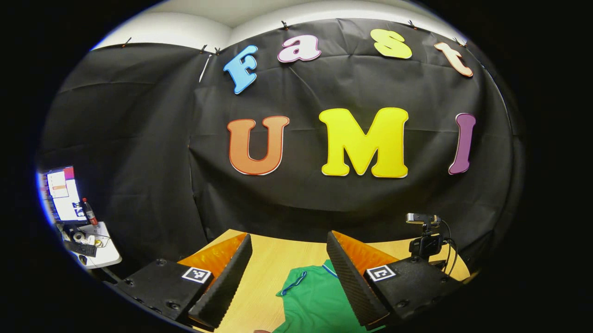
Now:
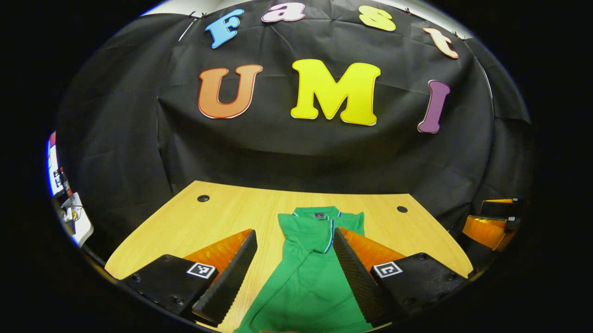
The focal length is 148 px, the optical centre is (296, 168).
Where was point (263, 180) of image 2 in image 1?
[297, 233]
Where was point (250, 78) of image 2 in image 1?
[278, 132]
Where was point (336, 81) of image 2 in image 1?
[365, 133]
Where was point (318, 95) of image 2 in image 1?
[348, 150]
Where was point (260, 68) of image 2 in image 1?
[287, 120]
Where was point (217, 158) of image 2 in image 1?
[251, 211]
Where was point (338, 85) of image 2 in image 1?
[368, 137]
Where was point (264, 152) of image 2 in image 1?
[298, 209]
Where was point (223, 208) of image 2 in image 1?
[256, 259]
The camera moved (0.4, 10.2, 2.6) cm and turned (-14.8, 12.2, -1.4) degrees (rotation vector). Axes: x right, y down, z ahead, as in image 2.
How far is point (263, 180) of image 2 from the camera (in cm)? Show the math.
Match in image 1: (297, 233)
Lens distortion: too large to triangulate
Depth by eye ≈ 61.9 cm
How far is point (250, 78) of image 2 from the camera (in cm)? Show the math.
Match in image 1: (278, 132)
Lens distortion: too large to triangulate
Depth by eye ≈ 45.7 cm
